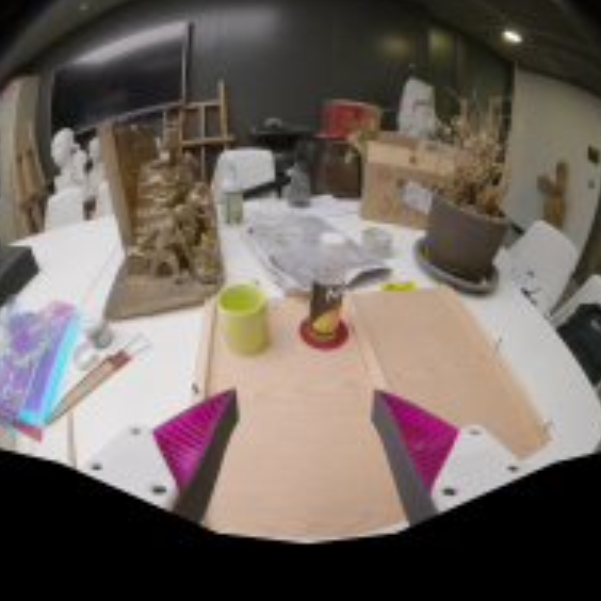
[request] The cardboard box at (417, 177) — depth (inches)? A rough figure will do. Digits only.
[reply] 31
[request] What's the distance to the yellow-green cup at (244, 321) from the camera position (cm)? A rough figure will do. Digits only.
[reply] 41
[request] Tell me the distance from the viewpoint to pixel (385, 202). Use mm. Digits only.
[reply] 881
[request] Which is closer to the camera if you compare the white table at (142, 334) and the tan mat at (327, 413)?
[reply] tan mat
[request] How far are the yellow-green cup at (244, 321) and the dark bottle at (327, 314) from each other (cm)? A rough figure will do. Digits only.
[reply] 14
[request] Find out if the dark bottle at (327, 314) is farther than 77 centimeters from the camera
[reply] Nope
